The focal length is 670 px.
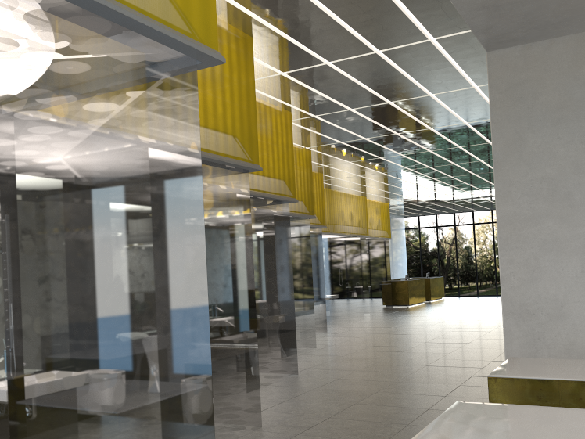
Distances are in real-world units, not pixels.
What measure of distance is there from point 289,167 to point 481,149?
9.74 meters

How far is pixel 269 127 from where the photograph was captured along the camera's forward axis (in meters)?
14.4

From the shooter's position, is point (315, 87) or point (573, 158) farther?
point (315, 87)

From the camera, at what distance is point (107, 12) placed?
382cm

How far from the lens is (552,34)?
1000 centimetres

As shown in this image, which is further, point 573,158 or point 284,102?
point 284,102

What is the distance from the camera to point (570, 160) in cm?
999

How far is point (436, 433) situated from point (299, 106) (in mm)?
10976

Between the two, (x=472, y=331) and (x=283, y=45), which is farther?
(x=472, y=331)

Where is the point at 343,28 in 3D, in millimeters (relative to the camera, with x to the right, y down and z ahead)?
(728, -2838, 10456)

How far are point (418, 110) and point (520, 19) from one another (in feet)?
23.4

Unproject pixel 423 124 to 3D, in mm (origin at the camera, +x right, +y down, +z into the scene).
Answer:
(3267, -2398, 18179)

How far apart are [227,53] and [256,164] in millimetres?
1673

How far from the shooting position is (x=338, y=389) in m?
13.1

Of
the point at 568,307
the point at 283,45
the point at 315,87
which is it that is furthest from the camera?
the point at 315,87

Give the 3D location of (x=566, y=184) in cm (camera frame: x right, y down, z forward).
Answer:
(367, -46, 999)

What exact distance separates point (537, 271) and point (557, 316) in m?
0.67

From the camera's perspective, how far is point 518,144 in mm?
10263

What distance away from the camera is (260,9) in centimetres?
937

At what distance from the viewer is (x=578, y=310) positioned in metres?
9.84

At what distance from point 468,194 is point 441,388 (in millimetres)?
25235

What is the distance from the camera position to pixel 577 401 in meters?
6.94

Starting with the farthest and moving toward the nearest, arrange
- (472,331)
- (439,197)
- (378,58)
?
(439,197), (472,331), (378,58)
